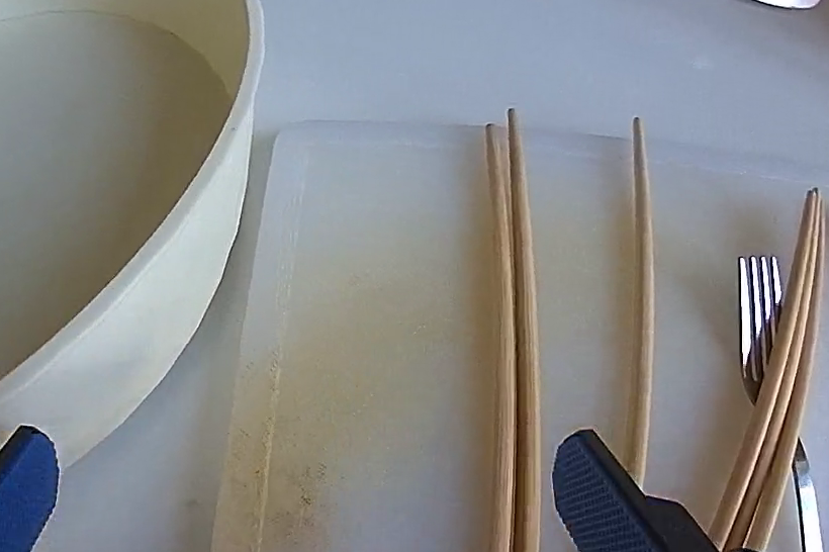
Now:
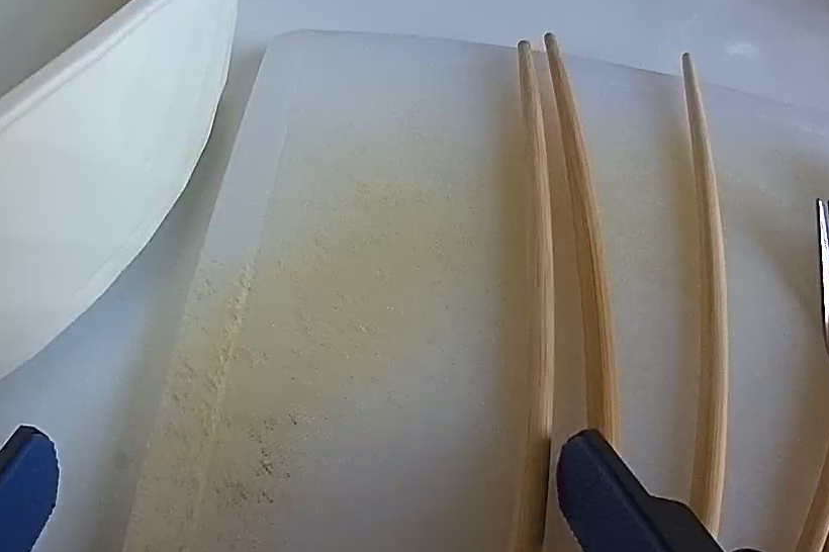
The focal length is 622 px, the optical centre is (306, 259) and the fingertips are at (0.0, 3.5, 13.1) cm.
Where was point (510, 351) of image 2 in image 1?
[485, 410]
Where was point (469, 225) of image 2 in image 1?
[447, 306]
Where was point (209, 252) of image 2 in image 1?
[248, 335]
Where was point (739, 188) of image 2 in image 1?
[675, 246]
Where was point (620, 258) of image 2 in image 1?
[566, 325]
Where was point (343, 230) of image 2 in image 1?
[349, 313]
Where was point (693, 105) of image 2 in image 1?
[639, 171]
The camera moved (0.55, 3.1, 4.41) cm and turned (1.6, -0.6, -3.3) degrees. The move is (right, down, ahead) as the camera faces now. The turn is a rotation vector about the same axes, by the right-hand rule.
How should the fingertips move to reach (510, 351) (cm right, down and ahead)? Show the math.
In image 1: (485, 410)
Lens distortion: small
Without the rotation = (485, 410) rotated by (-1.6, 0.6, 3.3) degrees = (484, 439)
Parallax in y = 439 − 351 = 88 px
Pixels from centre = 439 − 259 = 180 px
Depth = (focal length × move down − pixels from centre × move ahead) / parallax = (622 × 3.1 − 180 × 4.41) / 88 = (1928.2 − 793.8) / 88 = 1134.4 / 88 = 12.9 cm
Right of the camera ≈ 4.5 cm
Down from the camera ≈ 2.0 cm
Offset = (right, down, depth) − fingertips = (4.5, 2.0, 12.9) − (0.0, 3.5, 13.1) = (4.5, -1.5, -0.2) cm
Would closing now pinch that exact spot? maybe
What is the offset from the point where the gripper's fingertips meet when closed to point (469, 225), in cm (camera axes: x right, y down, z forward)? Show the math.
In image 1: (447, 306)
Lens distortion: small
Without the rotation = (447, 306) rotated by (-1.6, 0.6, 3.3) degrees = (451, 332)
Parallax in y = 332 − 225 = 107 px
Pixels from centre = 332 − 259 = 73 px
Depth = (focal length × move down − pixels from centre × move ahead) / parallax = (622 × 3.1 − 73 × 4.41) / 107 = (1928.2 − 321.93) / 107 = 1606.27 / 107 = 15.0 cm
Right of the camera = (x − centre x) × depth / focal length = (469 − 306) × 15.0 / 622 = 3.9 cm
Down from the camera = (y − centre y) × depth / focal length = (225 − 259) × 15.0 / 622 = -0.8 cm
Offset = (right, down, depth) − fingertips = (3.9, -0.8, 15.0) − (0.0, 3.5, 13.1) = (3.9, -4.3, 1.9) cm
Would closing now pinch that exact spot? no
